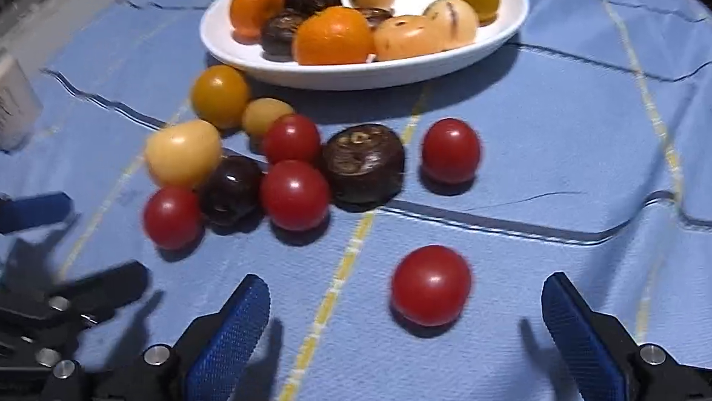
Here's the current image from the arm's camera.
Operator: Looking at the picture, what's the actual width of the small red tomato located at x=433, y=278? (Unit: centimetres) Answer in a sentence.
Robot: The width across the small red tomato located at x=433, y=278 works out to 2.7cm.
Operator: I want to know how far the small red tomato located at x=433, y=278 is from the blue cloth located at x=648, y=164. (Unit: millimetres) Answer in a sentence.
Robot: The distance of the small red tomato located at x=433, y=278 from the blue cloth located at x=648, y=164 is about 152mm.
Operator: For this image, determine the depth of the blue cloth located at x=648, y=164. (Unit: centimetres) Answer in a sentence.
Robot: The estimated depth of the blue cloth located at x=648, y=164 from the camera is 18.5cm.
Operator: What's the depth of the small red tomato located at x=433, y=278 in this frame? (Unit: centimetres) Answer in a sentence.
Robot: Looking through the camera, the small red tomato located at x=433, y=278 is about 12.2cm away.
